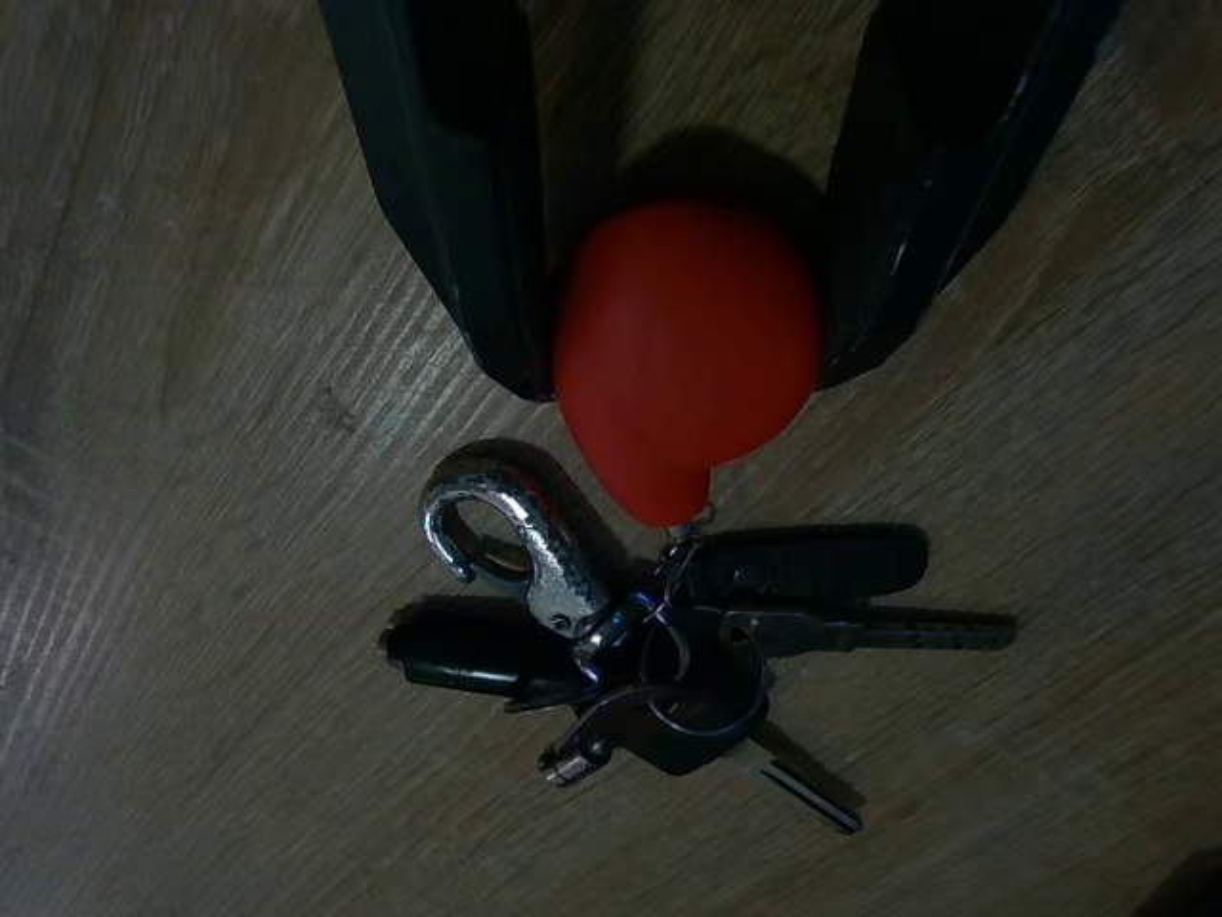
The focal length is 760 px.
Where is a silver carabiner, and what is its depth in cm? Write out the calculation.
Pixel: (562, 593)
Edge pixels: (435, 469), (593, 628)
Size in the image = √((593 − 435)² + (628 − 469)²) = 224 px
Actual size ≈ 3.9 cm
Distance from the camera = focal length × actual size ÷ size in the image = 760 × 3.9 ÷ 224 = 13.2 cm
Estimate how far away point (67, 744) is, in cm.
18.2
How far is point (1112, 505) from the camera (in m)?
0.125
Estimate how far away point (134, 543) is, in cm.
14.6
